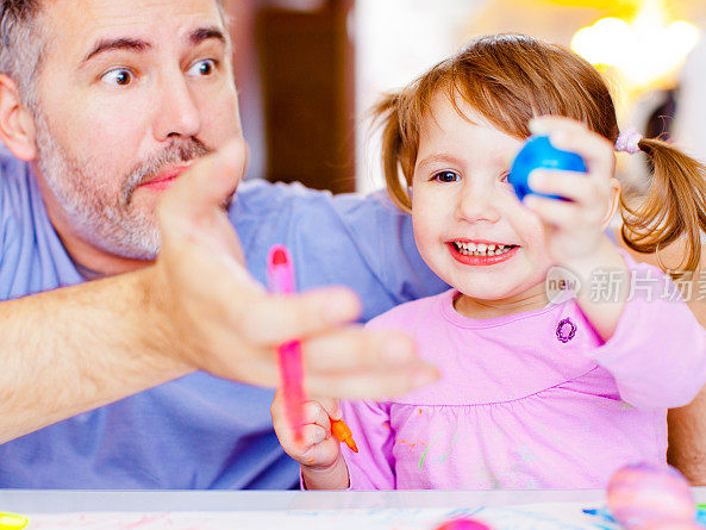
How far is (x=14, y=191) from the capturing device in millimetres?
1240

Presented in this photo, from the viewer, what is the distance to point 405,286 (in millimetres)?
1225

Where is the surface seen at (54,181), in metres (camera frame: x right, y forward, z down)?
(-0.44, 1.23, -0.12)

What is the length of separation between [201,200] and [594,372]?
525 mm

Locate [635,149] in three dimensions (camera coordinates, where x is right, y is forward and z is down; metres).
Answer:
(0.31, 0.94, -0.13)

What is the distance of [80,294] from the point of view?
0.70m

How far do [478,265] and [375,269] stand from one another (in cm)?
32

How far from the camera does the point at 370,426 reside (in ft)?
3.28

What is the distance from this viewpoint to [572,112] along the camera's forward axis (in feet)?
3.17

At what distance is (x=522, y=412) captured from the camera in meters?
0.93

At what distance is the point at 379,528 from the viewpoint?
2.04 feet

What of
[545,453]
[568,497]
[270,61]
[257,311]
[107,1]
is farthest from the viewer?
[270,61]

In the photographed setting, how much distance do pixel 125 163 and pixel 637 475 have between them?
2.72 feet

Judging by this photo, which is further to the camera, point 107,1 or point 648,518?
point 107,1

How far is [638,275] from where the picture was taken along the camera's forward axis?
0.82 metres

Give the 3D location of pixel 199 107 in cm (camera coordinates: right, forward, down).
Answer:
(-22, 121, -23)

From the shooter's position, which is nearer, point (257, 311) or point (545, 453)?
point (257, 311)

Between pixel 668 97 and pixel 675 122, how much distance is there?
140 mm

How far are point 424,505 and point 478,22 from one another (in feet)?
11.2

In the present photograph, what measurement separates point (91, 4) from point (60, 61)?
93mm

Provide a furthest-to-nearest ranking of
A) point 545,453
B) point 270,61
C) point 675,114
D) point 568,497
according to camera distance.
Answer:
point 270,61 > point 675,114 > point 545,453 > point 568,497

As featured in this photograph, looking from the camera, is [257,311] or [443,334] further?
[443,334]

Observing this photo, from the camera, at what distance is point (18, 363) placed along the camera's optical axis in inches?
28.1
